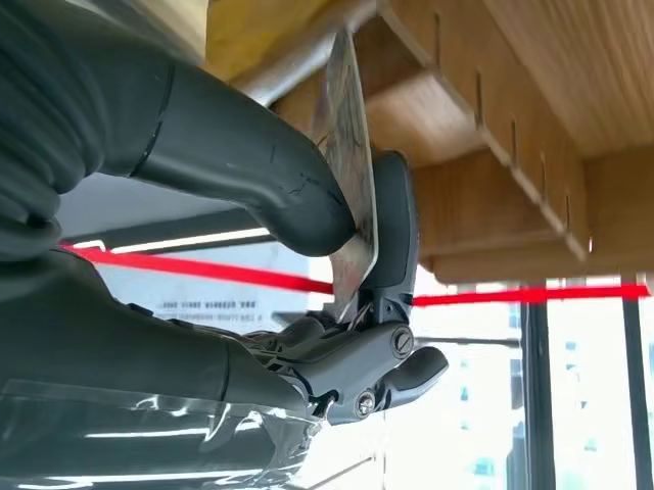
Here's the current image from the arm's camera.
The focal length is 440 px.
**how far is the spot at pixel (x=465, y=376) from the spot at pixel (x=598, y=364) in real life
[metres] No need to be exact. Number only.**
1.0

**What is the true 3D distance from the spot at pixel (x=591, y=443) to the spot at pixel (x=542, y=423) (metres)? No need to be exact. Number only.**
0.4

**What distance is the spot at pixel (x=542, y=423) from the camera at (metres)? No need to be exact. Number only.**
3.2

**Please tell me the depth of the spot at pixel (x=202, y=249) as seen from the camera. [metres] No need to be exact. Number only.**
3.9

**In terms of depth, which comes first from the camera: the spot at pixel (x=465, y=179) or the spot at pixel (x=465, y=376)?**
spot at pixel (x=465, y=179)

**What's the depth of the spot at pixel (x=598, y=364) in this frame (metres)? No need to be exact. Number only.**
3.1

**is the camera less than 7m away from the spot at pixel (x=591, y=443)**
Yes.

